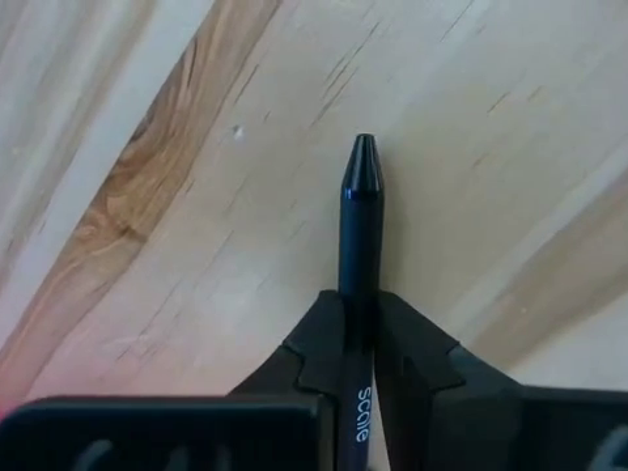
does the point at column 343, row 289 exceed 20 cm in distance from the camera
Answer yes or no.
no
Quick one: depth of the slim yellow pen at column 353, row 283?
I don't see any slim yellow pen in this image.
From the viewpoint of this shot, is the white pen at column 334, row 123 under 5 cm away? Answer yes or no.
I can't see the white pen here.
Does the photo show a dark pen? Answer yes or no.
yes
